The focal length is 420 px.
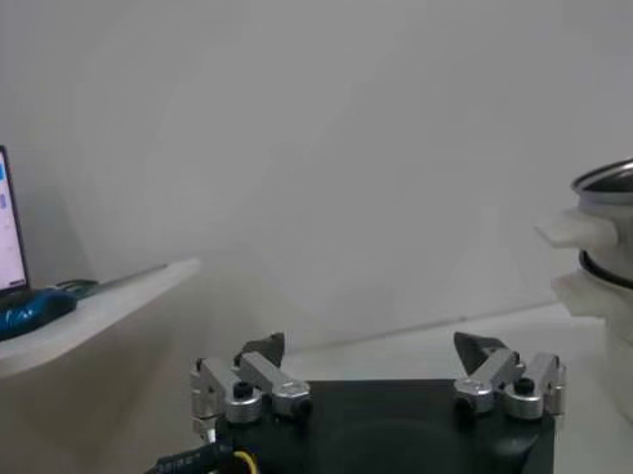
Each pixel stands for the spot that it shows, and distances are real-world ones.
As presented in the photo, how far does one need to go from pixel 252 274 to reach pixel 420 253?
28.7cm

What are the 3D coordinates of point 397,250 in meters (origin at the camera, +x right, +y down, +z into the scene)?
(0.132, 0.022, 0.676)

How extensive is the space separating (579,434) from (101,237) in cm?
76.2

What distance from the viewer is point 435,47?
603 millimetres

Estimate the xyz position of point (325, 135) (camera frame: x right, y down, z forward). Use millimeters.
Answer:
(15, -157, 661)

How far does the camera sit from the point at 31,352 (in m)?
0.36

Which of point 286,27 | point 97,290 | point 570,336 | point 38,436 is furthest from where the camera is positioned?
point 38,436

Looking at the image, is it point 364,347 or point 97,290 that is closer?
point 97,290

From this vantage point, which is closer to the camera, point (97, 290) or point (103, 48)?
point (97, 290)

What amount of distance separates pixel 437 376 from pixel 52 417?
2.546ft

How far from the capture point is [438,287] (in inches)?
26.60

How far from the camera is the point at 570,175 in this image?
0.60 metres

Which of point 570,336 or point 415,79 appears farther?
point 415,79

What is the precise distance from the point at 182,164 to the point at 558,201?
59.9 centimetres

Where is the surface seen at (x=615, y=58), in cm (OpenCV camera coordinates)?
(41.7, -24.9, 55.7)

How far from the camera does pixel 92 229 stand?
774mm

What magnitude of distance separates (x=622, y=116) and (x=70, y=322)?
0.74 metres

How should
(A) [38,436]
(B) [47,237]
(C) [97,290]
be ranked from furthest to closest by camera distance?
1. (A) [38,436]
2. (B) [47,237]
3. (C) [97,290]

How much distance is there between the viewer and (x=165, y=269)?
610mm

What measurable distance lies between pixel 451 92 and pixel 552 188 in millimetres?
209

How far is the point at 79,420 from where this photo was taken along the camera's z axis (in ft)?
2.81

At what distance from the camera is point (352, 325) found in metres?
0.72

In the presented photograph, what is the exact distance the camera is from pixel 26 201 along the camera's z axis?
0.79 meters
